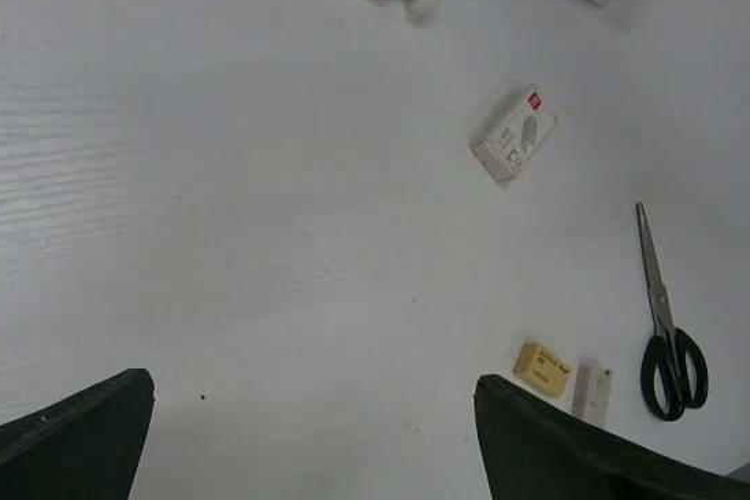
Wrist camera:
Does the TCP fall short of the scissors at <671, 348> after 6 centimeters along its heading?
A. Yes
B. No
A.
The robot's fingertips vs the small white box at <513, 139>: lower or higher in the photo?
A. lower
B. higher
A.
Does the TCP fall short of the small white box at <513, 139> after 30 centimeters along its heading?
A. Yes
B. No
B.
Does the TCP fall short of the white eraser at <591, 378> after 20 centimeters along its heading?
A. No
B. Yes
A.
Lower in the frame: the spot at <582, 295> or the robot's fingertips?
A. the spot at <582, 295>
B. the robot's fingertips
B.
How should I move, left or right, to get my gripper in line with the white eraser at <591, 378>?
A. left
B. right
B.
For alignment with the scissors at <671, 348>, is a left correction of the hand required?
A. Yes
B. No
B.
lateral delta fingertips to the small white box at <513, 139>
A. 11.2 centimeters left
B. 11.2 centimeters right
B.
